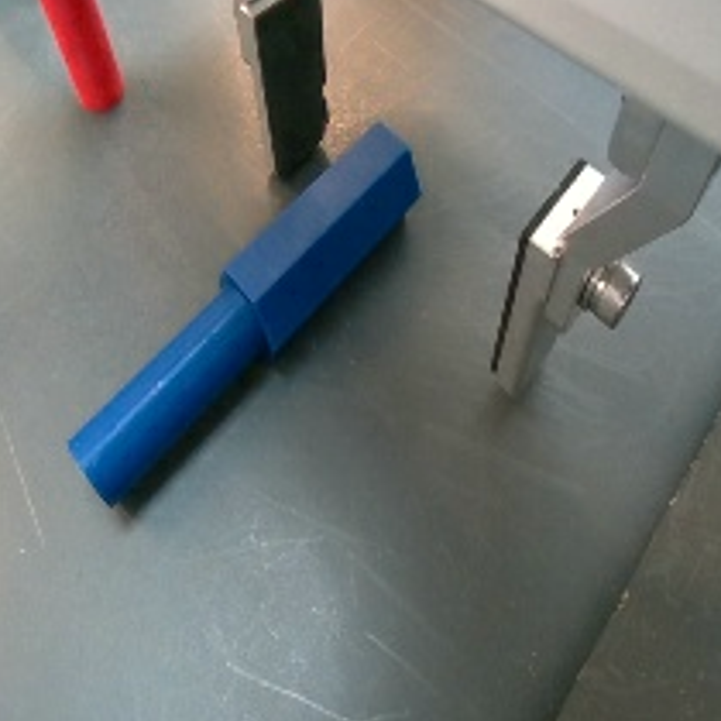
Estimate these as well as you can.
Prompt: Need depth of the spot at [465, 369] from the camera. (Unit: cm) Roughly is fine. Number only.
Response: 14

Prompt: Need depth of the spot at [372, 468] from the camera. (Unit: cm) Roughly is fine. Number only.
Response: 13

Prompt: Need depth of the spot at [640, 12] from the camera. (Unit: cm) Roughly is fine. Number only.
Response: 6

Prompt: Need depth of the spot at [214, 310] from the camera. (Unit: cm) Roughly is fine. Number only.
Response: 13

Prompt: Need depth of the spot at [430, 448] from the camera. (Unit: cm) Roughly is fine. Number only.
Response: 13

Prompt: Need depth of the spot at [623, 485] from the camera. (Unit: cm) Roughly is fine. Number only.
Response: 13

